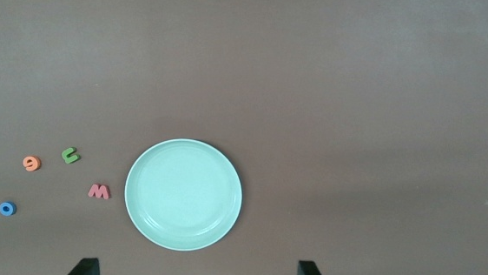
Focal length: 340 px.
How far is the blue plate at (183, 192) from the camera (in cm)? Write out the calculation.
Physical size ~ 19.8 cm
Opposite edges: (125, 194), (241, 194)
Size in the image = 241 - 125 = 116 px
Depth = focal length * physical size / size in the image = 340 * 19.8 / 116 = 58.0 cm
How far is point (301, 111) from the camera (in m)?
0.566
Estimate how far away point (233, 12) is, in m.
0.539
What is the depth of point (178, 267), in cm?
61.9
